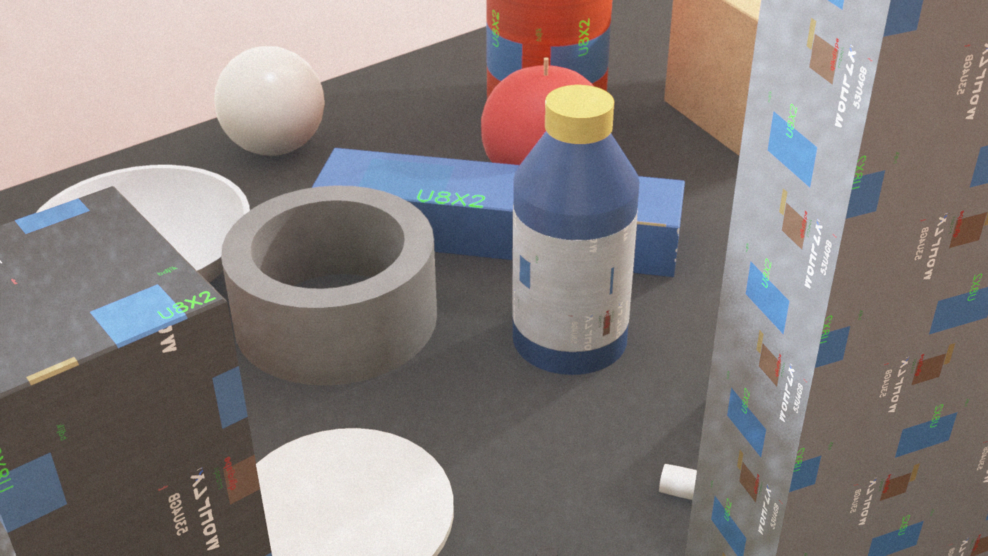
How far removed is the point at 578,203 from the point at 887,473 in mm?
186

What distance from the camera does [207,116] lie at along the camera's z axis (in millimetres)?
1075

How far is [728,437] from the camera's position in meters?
0.42

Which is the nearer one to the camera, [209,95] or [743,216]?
[743,216]

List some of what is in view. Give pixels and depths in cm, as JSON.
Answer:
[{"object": "bottle", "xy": [574, 238], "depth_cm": 53.5}]

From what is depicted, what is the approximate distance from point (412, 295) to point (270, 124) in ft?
0.64

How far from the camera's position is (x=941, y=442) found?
40.3 cm

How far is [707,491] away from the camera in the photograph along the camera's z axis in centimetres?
44.4

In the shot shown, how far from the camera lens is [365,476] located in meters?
0.53

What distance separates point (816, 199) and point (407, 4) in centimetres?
87.5

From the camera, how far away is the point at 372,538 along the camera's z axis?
49.7 cm

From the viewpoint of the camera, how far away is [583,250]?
539 millimetres

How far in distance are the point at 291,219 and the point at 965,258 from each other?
36.3cm

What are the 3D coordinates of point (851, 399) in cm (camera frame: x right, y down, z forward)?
(11.1, 3.8, 37.0)

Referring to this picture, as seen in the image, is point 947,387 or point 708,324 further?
point 708,324

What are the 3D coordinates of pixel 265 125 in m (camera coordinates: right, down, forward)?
(-0.136, -0.091, 0.711)

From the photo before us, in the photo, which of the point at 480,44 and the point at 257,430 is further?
the point at 480,44

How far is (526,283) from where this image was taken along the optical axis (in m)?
0.56
